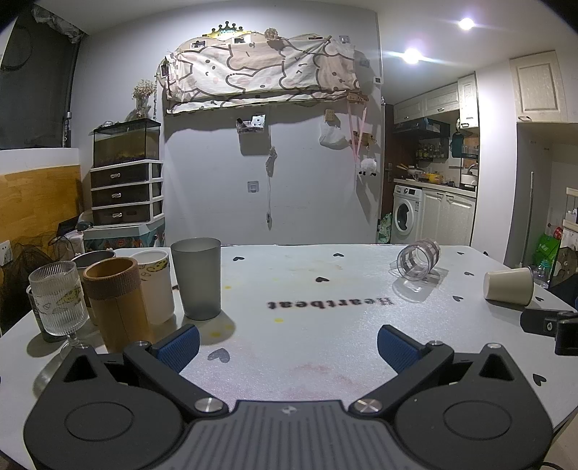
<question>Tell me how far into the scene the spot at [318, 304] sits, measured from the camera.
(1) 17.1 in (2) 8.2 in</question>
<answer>(1)</answer>
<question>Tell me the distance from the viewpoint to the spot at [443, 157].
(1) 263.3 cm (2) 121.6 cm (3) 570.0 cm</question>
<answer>(1)</answer>
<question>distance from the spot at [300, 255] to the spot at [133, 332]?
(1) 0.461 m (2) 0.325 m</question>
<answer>(1)</answer>
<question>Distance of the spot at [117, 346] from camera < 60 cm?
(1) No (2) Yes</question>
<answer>(2)</answer>
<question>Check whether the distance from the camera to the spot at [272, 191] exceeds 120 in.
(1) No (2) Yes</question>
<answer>(1)</answer>
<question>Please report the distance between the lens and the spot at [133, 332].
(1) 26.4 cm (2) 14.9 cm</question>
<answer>(1)</answer>
